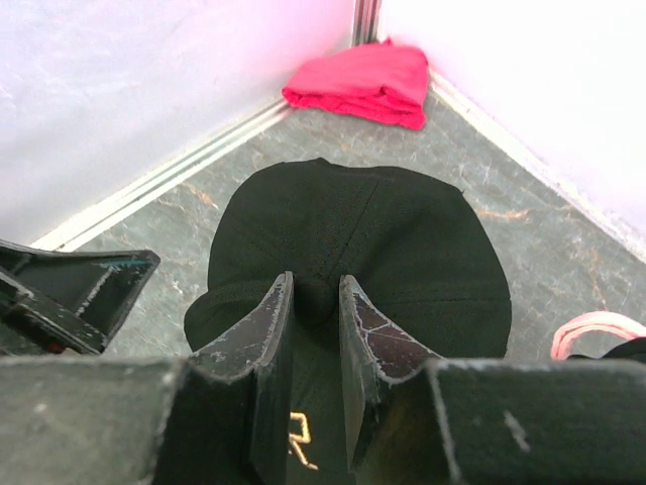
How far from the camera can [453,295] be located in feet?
0.567

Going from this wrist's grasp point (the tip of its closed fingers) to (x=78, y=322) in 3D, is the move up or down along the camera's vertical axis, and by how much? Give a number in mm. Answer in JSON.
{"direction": "down", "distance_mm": 26}

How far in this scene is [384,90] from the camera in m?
0.554

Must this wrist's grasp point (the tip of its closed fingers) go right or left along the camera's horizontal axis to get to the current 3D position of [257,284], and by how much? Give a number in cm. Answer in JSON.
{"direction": "left", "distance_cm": 2.6}

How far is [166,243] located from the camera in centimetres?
50.4

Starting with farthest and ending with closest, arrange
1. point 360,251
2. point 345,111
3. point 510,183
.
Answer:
point 345,111 → point 510,183 → point 360,251

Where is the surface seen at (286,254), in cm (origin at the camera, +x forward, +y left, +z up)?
(17.4, 1.6, -0.5)

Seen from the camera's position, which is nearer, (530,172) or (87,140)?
(87,140)

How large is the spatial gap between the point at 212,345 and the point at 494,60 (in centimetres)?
58.0

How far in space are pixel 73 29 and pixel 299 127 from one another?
294mm

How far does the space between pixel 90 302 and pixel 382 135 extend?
1.506 ft

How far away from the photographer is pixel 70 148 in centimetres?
48.5

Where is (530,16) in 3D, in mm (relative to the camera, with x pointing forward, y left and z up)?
(460, -245, 267)

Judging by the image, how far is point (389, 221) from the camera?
0.571 ft

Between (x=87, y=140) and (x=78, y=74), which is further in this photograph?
(x=87, y=140)

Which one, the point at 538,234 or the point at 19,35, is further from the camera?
the point at 538,234

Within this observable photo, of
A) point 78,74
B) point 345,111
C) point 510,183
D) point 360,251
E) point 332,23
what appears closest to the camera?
point 360,251

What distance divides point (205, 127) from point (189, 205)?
0.137 meters

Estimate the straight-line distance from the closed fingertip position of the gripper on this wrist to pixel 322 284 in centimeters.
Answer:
0.9

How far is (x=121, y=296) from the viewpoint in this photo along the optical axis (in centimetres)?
25.2

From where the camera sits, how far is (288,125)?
0.590m

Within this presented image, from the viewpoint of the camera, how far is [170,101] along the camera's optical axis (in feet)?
1.752

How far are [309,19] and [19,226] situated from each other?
500 millimetres

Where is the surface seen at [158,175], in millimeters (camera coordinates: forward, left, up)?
(551, 230, 96)

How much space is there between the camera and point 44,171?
484mm

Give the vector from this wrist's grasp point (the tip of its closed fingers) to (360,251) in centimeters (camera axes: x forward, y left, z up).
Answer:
(1.9, -1.8, 1.4)

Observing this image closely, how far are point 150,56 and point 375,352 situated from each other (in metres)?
0.513
